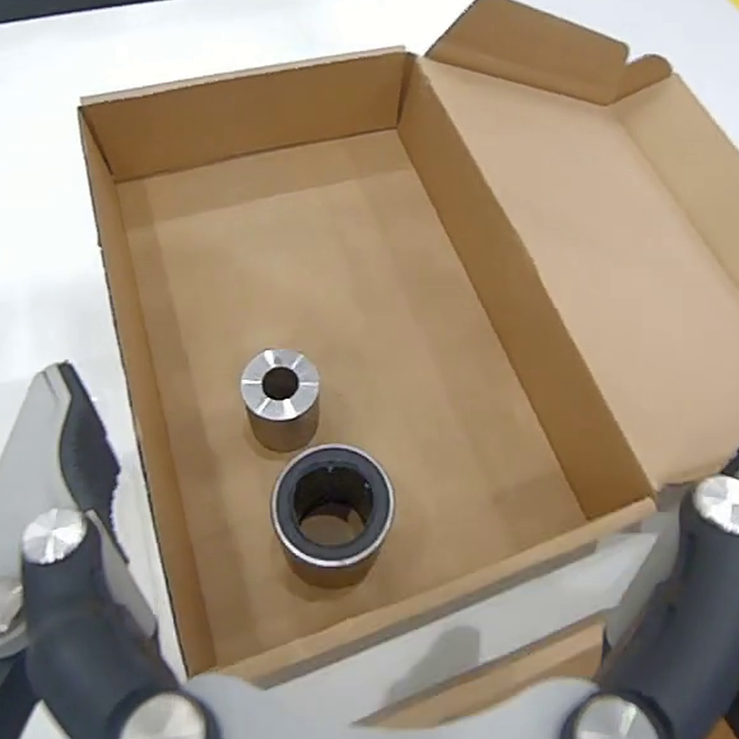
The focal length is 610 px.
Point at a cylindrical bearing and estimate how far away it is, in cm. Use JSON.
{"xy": [333, 496], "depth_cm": 28.8}
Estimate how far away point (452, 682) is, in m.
0.276
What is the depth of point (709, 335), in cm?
37.2
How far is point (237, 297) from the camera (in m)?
0.369
